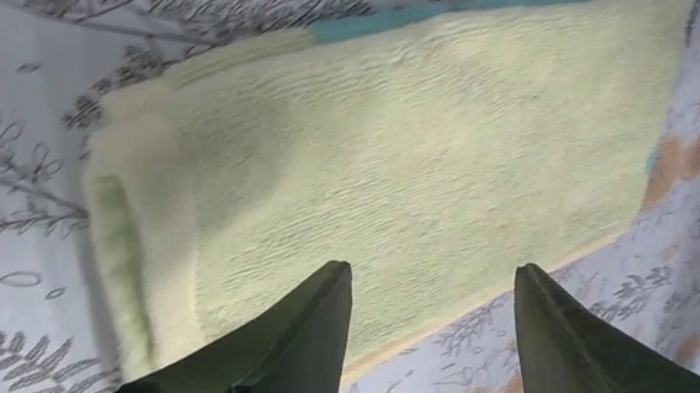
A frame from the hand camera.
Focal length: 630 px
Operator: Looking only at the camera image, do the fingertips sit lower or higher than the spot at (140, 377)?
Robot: higher
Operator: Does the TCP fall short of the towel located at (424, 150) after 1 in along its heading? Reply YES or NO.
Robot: YES
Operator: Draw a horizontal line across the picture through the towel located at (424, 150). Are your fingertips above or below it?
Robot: below
